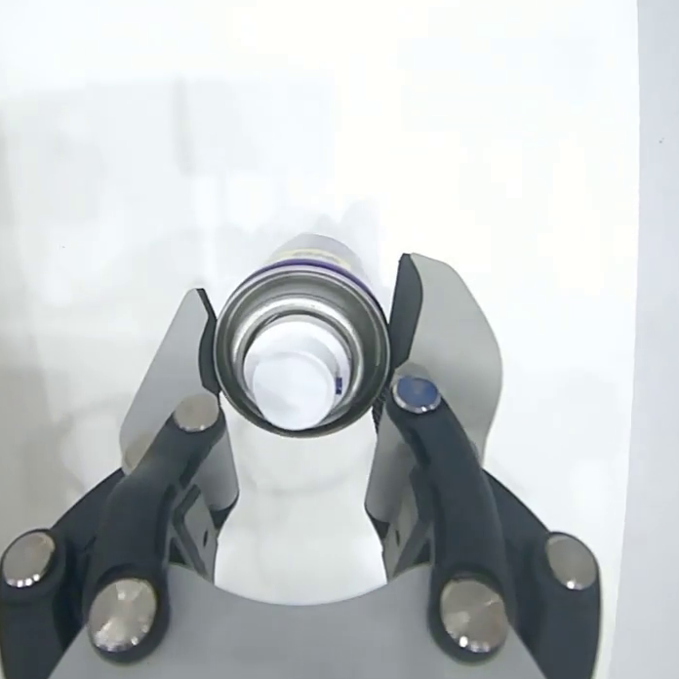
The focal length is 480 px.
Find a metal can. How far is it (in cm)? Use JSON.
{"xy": [301, 348], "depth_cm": 8.7}
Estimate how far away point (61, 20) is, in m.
0.20
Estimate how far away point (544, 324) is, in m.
0.21
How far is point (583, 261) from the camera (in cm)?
20.0
